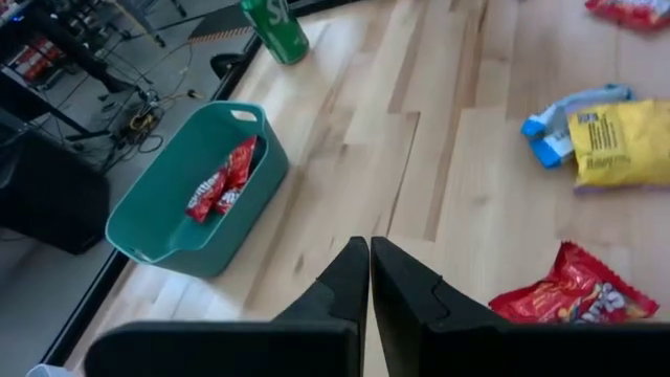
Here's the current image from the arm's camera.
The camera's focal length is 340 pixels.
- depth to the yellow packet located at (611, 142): 0.24 metres.
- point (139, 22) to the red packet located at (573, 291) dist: 4.51 metres.
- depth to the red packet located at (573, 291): 0.22 metres.
